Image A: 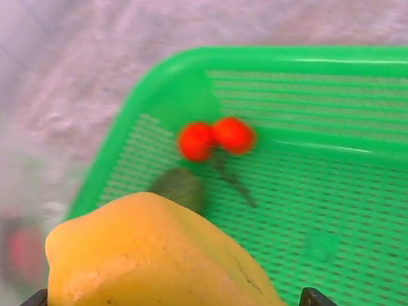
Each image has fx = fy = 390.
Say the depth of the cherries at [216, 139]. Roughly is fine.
15 inches.
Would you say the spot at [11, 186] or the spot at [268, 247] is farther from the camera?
The spot at [11, 186].
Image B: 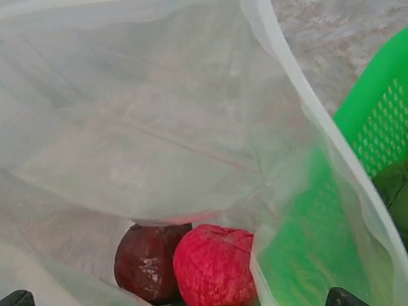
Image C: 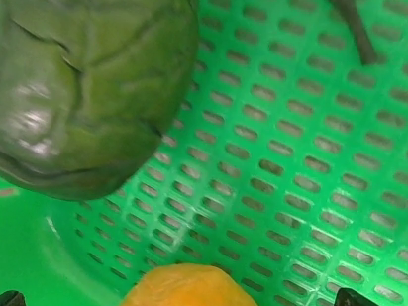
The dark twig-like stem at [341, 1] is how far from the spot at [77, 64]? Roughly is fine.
3 inches.
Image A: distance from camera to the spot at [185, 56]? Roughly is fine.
15 inches.
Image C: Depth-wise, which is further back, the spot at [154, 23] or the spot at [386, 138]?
The spot at [386, 138].
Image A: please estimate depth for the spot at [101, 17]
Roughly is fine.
25 inches.
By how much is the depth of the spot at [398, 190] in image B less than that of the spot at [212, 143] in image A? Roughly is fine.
5 inches.
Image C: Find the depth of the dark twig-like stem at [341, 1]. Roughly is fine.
4 inches.
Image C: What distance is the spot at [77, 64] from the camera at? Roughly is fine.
3 inches.
